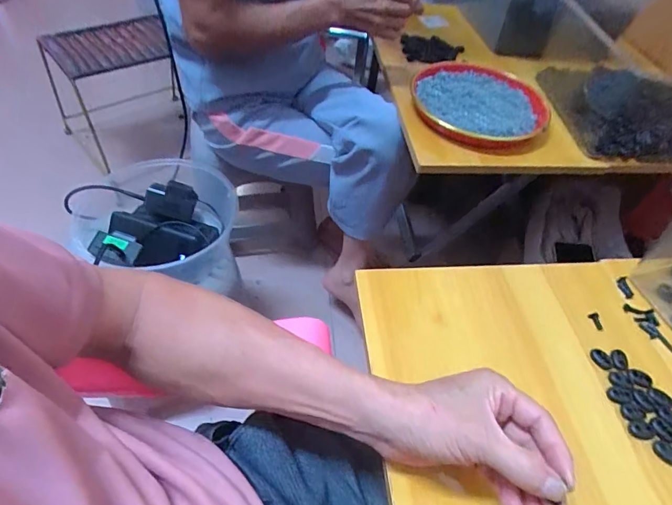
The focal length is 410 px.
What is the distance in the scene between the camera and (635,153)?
64.3 centimetres

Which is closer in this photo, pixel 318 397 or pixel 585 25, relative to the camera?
pixel 318 397

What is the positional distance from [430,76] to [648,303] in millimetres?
495

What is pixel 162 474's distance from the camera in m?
0.279

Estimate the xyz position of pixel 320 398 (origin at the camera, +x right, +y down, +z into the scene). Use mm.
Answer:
(-12, 110, 312)

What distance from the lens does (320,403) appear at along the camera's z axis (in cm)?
31.3

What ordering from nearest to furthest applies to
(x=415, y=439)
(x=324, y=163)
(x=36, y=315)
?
1. (x=36, y=315)
2. (x=415, y=439)
3. (x=324, y=163)

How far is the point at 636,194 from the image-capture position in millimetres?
816

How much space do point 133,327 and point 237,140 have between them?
525mm

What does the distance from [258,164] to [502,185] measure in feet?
1.707

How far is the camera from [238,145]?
2.579ft

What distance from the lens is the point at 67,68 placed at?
1.031 meters

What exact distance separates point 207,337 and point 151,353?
0.044 meters

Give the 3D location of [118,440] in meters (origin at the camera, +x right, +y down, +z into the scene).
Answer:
(-0.147, 0.127, 0.280)

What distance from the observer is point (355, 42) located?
161.2cm

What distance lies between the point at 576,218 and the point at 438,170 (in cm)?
47.5

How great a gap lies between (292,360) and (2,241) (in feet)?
0.670

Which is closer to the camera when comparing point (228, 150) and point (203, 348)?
point (203, 348)

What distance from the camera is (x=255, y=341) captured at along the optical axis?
0.335m

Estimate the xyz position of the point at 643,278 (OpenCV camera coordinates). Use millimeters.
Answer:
(355, 30, 478)

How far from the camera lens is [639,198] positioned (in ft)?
2.678

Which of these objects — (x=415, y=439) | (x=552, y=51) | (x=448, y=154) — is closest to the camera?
(x=415, y=439)

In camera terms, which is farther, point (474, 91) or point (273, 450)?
point (474, 91)
